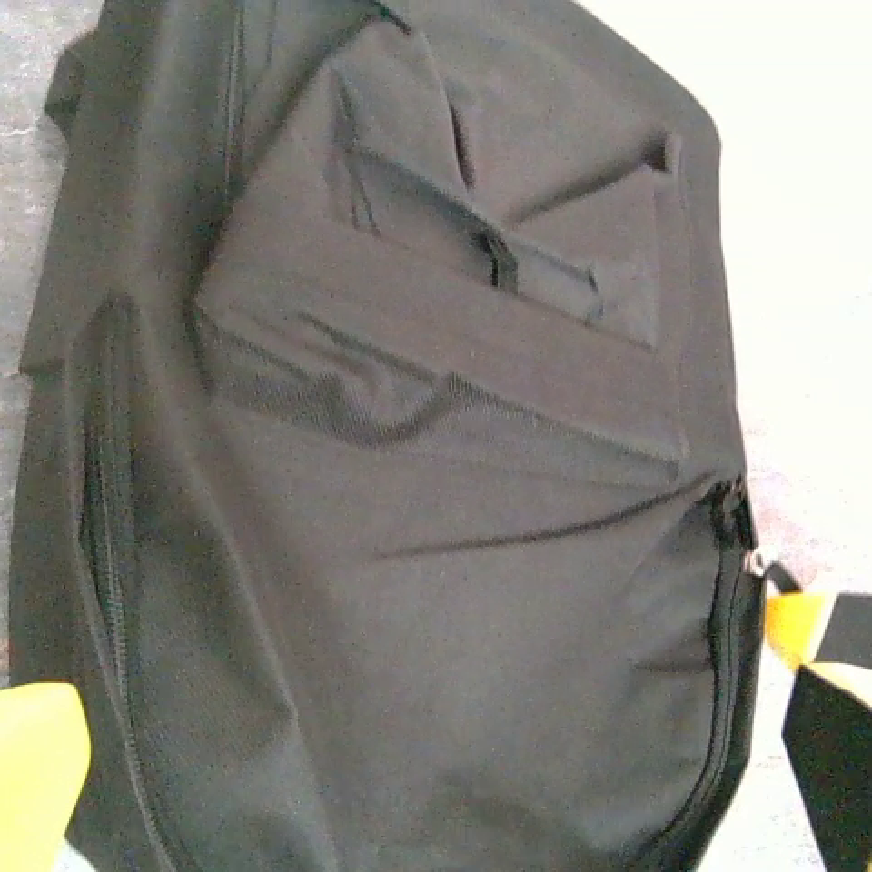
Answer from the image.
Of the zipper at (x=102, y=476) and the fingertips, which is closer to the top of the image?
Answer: the zipper at (x=102, y=476)
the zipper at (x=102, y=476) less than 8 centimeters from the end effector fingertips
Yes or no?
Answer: no
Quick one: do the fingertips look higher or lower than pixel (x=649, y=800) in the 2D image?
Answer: higher
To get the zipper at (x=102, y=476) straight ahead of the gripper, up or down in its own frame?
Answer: down
